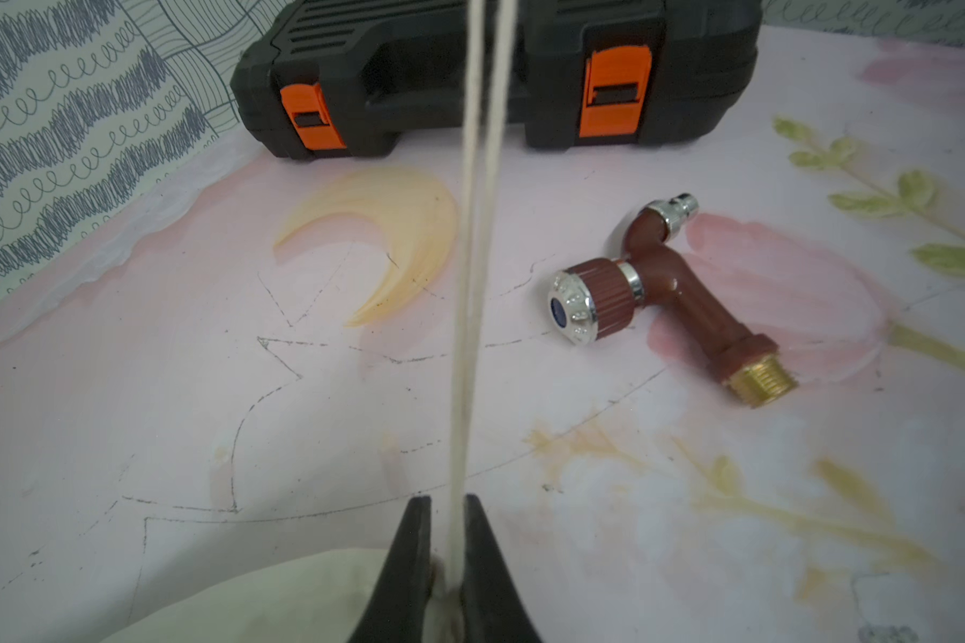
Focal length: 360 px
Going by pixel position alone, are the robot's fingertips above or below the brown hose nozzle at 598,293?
Below.

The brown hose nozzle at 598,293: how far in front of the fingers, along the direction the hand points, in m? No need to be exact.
Around 0.09 m.

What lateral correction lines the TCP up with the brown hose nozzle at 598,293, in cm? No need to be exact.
Right: 7 cm.

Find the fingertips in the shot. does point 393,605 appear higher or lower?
Lower.

